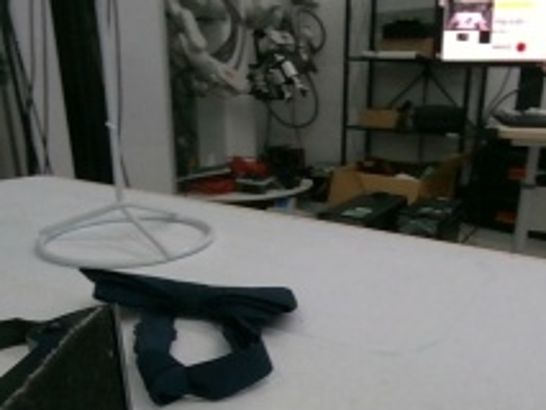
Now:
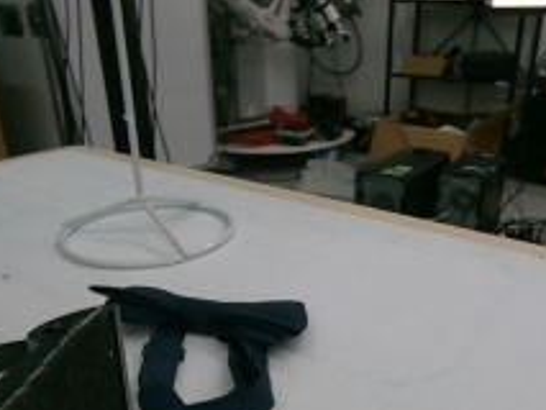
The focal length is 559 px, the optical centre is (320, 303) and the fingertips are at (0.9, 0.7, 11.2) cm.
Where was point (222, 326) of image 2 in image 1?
[213, 306]
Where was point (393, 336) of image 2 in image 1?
[380, 317]
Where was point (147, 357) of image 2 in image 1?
[140, 333]
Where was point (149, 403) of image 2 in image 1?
[148, 365]
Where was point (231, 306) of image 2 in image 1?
[222, 289]
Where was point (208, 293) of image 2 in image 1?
[198, 280]
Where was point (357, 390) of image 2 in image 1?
[351, 359]
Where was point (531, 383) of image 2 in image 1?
[517, 350]
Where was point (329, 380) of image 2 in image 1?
[323, 352]
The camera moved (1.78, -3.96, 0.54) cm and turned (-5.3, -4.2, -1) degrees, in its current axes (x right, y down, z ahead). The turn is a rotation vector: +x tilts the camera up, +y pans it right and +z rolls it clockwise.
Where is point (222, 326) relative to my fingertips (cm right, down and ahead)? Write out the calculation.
Same point in image 1: (213, 306)
Lens distortion: small
Corrected for the turn = (213, 306) rotated by (5.3, 4.2, 1) degrees = (255, 253)
Parallax in y = 253 - 326 = -73 px
Pixels from centre = 253 - 303 = -50 px
Depth = (focal length * move down - pixels from centre * move ahead) / parallax = (559 * (-3.96) - (-50) * 0.54) / (-73) = (-2213.64 - (-27)) / (-73) = -2186.64 / (-73) = 30.0 cm
Right of the camera = (x - centre x) * depth / focal length = (222 - 320) * 30.0 / 559 = -5.3 cm
Down from the camera = (y - centre y) * depth / focal length = (326 - 303) * 30.0 / 559 = 1.2 cm
From the fingertips = (right, down, depth) - fingertips = (-5.3, 1.2, 30.0) - (0.9, 0.7, 11.2) = (-6.2, 0.5, 18.8) cm
Between the fingers? no
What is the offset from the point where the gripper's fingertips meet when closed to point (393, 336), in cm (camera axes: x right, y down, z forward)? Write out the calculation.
Same point in image 1: (380, 317)
Lens distortion: small
Corrected for the turn = (380, 317) rotated by (5.3, 4.2, 1) degrees = (422, 267)
Parallax in y = 267 - 336 = -69 px
Pixels from centre = 267 - 303 = -36 px
Depth = (focal length * move down - pixels from centre * move ahead) / parallax = (559 * (-3.96) - (-36) * 0.54) / (-69) = (-2213.64 - (-19.44)) / (-69) = -2194.2 / (-69) = 31.8 cm
Right of the camera = (x - centre x) * depth / focal length = (393 - 320) * 31.8 / 559 = 4.2 cm
Down from the camera = (y - centre y) * depth / focal length = (336 - 303) * 31.8 / 559 = 1.9 cm
From the fingertips = (right, down, depth) - fingertips = (4.2, 1.9, 31.8) - (0.9, 0.7, 11.2) = (3.3, 1.2, 20.6) cm
Between the fingers? no
